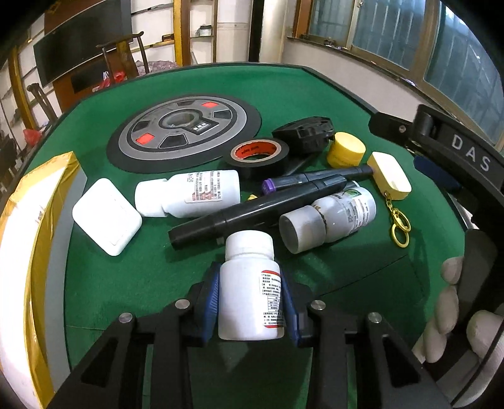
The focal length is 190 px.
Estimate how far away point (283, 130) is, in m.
0.18
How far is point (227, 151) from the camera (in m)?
0.18
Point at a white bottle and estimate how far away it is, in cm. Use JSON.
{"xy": [249, 278], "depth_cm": 9.1}
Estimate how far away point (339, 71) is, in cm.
98.0
